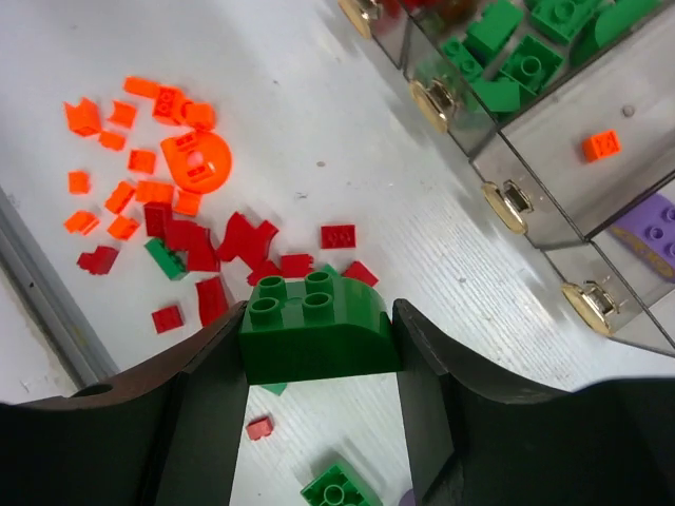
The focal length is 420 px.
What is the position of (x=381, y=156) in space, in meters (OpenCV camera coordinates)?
(0.030, -0.071, 0.298)

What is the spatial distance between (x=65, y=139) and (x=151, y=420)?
32.3cm

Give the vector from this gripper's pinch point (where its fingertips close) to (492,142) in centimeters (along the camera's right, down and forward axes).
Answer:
(9.5, -8.6, 9.7)

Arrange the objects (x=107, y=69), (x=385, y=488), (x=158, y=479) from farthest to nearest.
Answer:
(x=107, y=69), (x=385, y=488), (x=158, y=479)

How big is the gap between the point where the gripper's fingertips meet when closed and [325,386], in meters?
0.160

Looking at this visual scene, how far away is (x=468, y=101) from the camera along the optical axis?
0.240m

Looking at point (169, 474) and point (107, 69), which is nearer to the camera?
point (169, 474)

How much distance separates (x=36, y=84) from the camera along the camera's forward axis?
12.40 inches

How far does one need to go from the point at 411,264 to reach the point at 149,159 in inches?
8.06

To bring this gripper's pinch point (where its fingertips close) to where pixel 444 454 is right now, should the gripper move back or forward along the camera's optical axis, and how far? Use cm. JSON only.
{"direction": "back", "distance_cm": 6.9}

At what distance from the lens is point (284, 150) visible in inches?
11.90

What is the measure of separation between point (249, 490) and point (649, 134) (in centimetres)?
37.5

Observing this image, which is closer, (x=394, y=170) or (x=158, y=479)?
(x=158, y=479)

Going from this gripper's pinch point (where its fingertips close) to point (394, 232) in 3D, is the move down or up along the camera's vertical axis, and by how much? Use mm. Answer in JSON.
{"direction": "up", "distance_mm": 36}

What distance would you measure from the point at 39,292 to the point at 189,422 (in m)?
0.296

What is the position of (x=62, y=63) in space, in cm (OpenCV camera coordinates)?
(-21.2, -14.7, 31.5)

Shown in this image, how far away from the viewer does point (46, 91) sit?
12.38 inches

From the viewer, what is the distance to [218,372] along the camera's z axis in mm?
103

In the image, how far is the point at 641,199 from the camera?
22.8 centimetres

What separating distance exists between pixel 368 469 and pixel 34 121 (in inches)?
14.04

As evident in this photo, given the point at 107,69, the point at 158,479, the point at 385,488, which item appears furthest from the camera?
the point at 107,69

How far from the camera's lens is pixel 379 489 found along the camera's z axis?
0.286 m

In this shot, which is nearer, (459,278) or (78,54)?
(459,278)

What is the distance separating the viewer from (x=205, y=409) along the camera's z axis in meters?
0.093

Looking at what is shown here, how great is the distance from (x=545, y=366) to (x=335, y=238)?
169 mm

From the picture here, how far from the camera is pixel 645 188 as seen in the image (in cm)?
28.4

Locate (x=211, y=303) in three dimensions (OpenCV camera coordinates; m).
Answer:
(-0.089, 0.033, 0.288)
